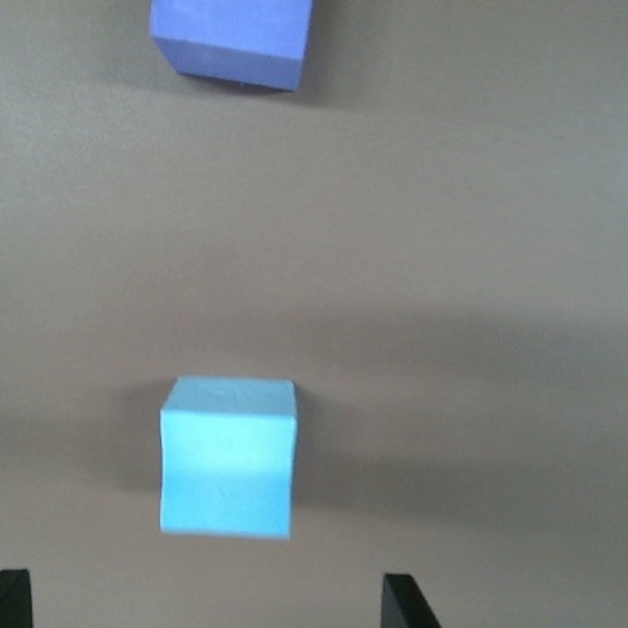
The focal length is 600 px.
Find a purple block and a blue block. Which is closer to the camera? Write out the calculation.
Purple block: pixel (230, 39), depth ~ 22.8 cm
Blue block: pixel (228, 454), depth ~ 27.1 cm
Depths: 22.8 < 27.1
Closer: purple block
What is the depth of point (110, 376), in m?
0.325
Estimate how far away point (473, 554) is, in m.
0.347
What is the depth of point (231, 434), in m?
0.268
